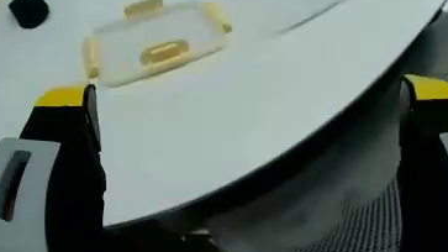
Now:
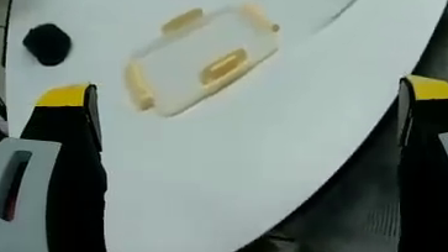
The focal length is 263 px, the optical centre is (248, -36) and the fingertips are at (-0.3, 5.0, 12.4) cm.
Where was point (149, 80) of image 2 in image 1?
[100, 53]
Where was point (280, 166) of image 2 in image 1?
[194, 153]
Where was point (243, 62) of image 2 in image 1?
[186, 52]
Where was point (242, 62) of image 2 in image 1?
[184, 52]
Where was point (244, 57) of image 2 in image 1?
[186, 48]
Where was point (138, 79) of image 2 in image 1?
[92, 51]
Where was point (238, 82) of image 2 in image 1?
[179, 70]
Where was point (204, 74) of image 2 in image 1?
[144, 56]
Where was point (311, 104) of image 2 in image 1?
[242, 104]
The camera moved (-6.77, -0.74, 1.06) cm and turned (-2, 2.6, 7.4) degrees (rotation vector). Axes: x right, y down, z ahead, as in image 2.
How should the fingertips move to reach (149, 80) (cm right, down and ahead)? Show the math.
In image 1: (100, 53)
Lens distortion: too large to triangulate
Depth by eye ≈ 28.0 cm
Right of the camera ≈ -12.1 cm
Down from the camera ≈ 14.1 cm
From the fingertips = (right, down, depth) - fingertips = (-12.1, 14.1, 28.0) - (-0.3, 5.0, 12.4) = (-11.8, 9.1, 15.6) cm
Would the fingertips close on that exact spot? no
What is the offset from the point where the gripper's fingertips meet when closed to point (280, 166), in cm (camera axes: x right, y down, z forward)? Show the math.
In image 1: (194, 153)
Lens distortion: too large to triangulate
Depth by eye ≈ 19.1 cm
Right of the camera ≈ 3.0 cm
Down from the camera ≈ 18.9 cm
From the fingertips = (right, down, depth) - fingertips = (3.0, 18.9, 19.1) - (-0.3, 5.0, 12.4) = (3.3, 13.9, 6.7) cm
Would the fingertips close on that exact spot? no
